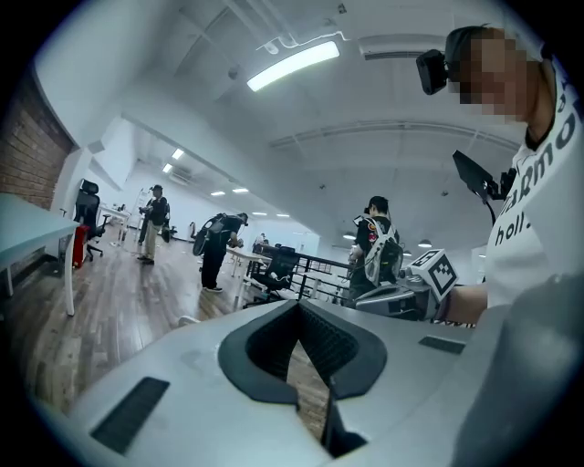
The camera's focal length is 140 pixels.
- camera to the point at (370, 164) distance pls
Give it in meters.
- 3.045 meters.
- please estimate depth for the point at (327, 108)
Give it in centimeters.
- 187.5 centimeters.
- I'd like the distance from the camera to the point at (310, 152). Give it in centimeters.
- 321.5 centimeters.
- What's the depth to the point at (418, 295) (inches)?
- 6.7 inches.
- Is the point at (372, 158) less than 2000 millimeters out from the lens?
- No.
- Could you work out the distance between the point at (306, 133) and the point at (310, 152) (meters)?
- 0.699 meters.
